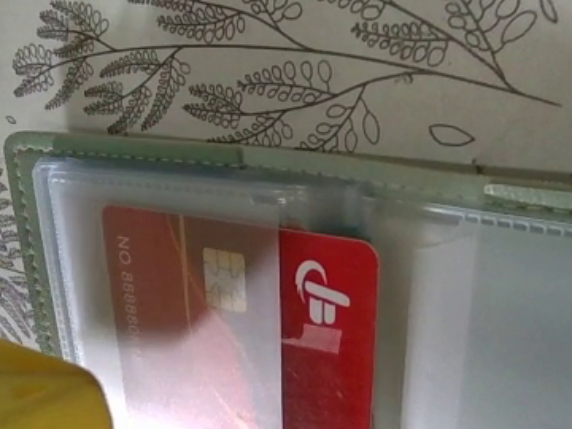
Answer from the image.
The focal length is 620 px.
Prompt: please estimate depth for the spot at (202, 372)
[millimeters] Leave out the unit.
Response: 115

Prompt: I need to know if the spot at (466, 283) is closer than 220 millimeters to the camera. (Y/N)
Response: Y

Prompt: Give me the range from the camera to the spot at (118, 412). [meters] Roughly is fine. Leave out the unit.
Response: 0.13

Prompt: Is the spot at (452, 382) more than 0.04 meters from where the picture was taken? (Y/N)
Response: Y

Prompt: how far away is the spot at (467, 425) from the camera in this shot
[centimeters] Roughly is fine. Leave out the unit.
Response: 9

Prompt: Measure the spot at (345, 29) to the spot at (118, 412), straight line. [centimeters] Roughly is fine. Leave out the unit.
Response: 9

